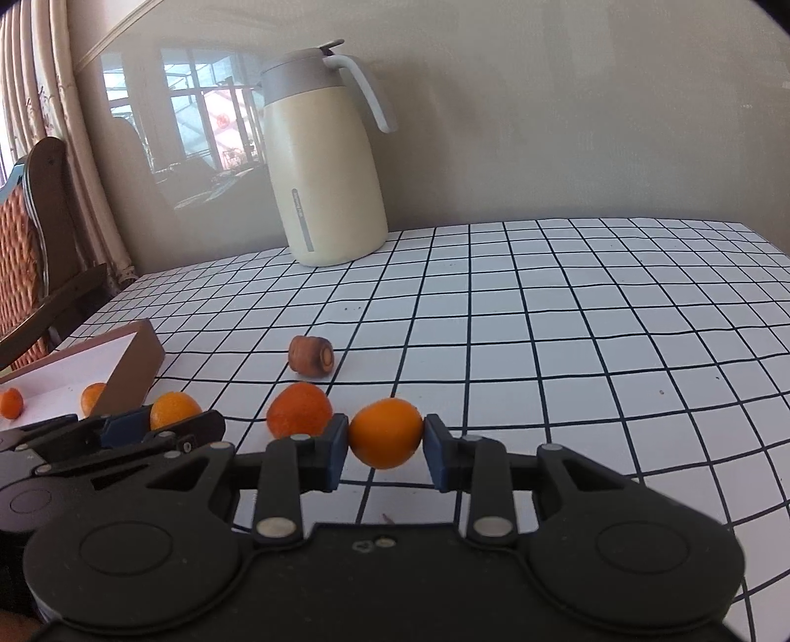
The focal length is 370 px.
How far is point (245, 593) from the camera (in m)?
0.04
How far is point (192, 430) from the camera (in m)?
0.17
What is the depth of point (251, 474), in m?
0.09
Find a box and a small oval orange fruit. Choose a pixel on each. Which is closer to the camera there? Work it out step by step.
Box: at (124, 357), depth ≈ 25.9 cm
Small oval orange fruit: at (385, 433), depth ≈ 12.9 cm
Depths: 12.9 < 25.9
Closer to the camera: small oval orange fruit
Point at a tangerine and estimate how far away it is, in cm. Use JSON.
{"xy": [174, 406], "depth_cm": 17.5}
